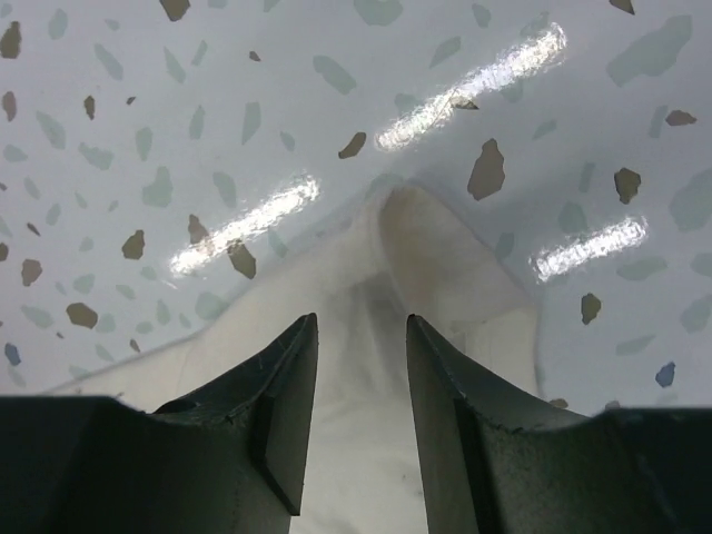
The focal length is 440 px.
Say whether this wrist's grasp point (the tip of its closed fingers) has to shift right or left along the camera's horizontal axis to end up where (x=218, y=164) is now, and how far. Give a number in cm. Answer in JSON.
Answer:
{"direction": "left", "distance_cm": 6.4}

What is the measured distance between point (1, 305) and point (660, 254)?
0.34m

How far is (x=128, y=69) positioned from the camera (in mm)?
191

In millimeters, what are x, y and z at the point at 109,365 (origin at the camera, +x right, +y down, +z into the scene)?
(-147, 53, 250)

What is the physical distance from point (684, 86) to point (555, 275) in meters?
0.08

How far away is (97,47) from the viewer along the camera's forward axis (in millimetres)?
192

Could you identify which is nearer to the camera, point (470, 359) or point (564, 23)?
point (470, 359)

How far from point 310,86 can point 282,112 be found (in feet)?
0.05

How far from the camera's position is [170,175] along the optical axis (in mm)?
202

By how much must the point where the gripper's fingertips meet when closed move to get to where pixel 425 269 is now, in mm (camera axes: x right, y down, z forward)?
(26, -20, 26)

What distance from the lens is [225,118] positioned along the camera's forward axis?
0.613 ft

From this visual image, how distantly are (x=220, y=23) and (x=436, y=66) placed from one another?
0.09 meters

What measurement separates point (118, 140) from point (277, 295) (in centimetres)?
10.5

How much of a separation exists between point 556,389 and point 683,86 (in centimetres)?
12.2

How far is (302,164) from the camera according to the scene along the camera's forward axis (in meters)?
0.18

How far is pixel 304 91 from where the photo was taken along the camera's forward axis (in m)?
0.17

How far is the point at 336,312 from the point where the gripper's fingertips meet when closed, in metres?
0.04

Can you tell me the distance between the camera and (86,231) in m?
0.23

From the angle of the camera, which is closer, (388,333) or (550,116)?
(550,116)

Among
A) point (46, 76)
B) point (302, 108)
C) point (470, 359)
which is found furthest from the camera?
point (46, 76)

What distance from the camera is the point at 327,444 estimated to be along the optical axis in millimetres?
217

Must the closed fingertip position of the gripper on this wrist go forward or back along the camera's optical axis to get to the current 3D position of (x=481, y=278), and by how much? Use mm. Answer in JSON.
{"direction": "forward", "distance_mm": 26}

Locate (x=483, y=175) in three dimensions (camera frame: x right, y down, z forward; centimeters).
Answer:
(4.5, -3.8, 16.8)

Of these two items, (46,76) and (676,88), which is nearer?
(676,88)

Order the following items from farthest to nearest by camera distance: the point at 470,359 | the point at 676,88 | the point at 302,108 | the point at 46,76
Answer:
the point at 46,76 → the point at 302,108 → the point at 676,88 → the point at 470,359

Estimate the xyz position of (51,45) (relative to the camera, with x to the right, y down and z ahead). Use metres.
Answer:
(-0.143, -0.104, 0.197)

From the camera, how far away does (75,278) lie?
0.777 ft
